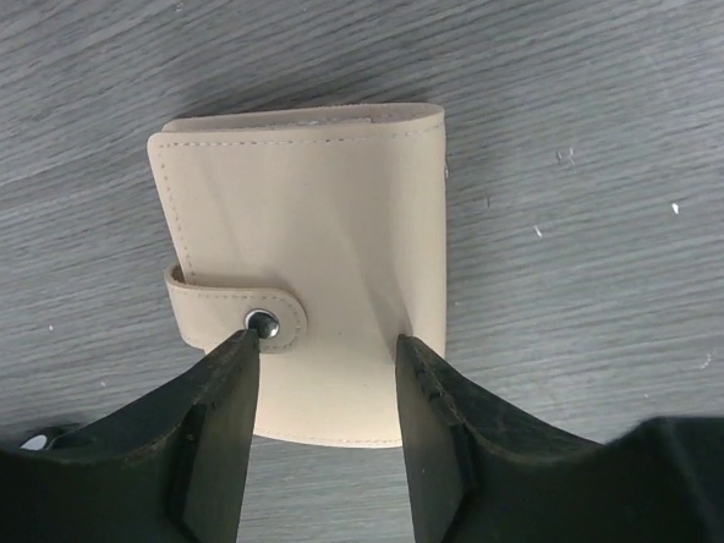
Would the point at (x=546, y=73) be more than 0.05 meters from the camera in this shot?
Yes.
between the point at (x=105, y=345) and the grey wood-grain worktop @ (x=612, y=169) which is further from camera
That's the point at (x=105, y=345).
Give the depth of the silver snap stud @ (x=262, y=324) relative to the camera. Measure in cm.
That's 14.5 centimeters.
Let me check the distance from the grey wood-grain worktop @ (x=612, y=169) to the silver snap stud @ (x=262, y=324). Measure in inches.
Just about 4.0 inches.
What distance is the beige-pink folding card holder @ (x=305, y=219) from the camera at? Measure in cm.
Looks like 13.0 centimeters.
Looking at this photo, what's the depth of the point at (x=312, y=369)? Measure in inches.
About 6.0 inches from the camera.
